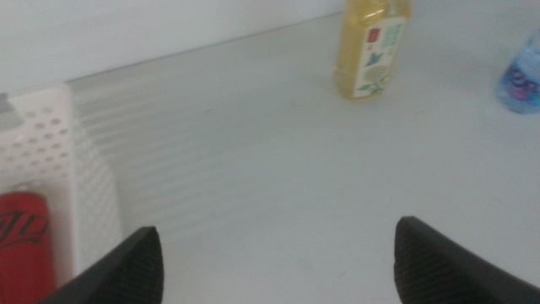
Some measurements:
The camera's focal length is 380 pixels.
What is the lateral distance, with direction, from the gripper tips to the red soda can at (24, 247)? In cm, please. Left 22.2 cm
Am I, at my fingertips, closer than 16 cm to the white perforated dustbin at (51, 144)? No
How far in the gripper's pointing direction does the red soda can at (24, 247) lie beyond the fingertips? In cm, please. 18.7 cm
